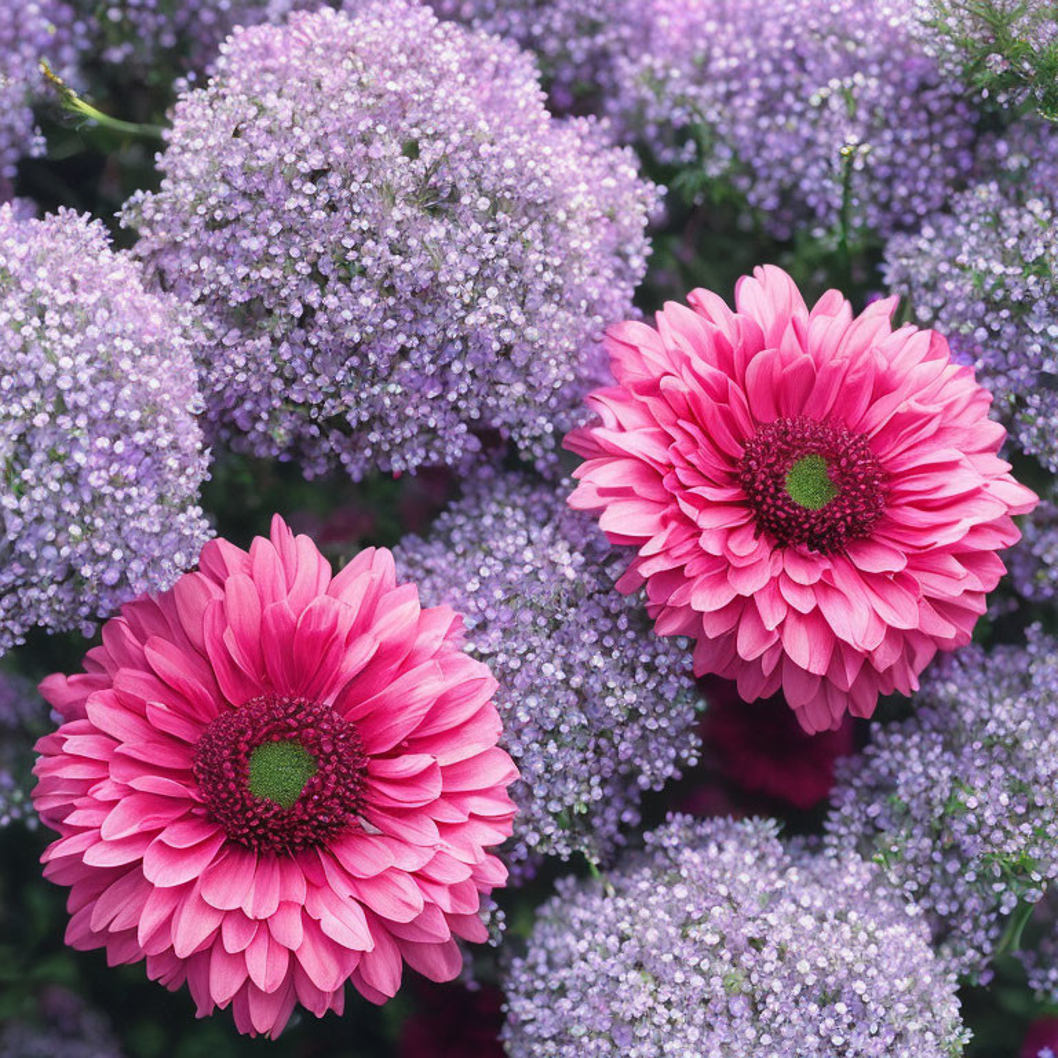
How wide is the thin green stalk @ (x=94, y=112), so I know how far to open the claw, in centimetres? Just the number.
0.3
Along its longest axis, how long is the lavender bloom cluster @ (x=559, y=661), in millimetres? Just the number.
84
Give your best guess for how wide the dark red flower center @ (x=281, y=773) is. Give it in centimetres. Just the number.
3.5
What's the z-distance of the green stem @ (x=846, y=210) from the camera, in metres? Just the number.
0.446
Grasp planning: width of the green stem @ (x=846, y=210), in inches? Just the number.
0.1
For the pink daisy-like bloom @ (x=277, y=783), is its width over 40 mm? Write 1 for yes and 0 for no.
1
